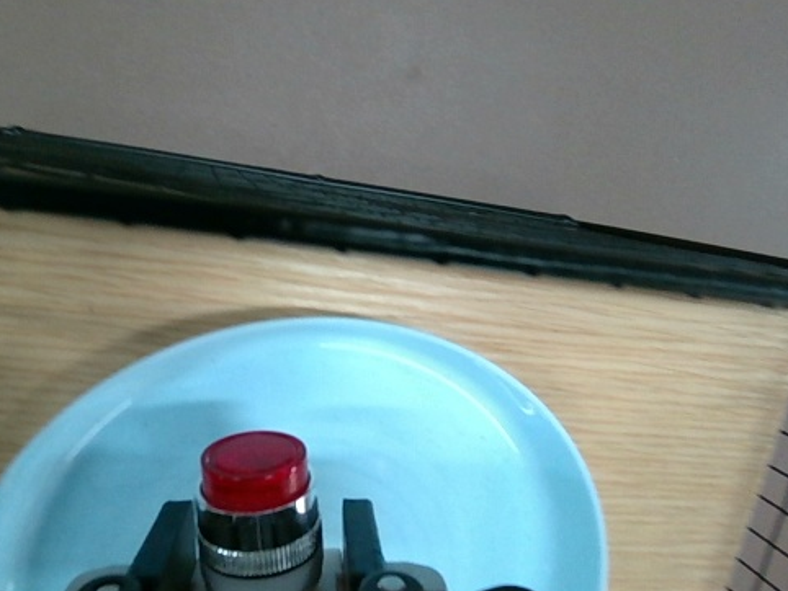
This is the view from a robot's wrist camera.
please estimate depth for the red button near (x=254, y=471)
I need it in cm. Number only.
13.1
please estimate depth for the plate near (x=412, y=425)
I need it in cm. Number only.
17.7
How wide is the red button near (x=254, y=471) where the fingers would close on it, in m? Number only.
0.022
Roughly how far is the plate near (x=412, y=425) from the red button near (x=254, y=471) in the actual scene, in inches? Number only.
2.4
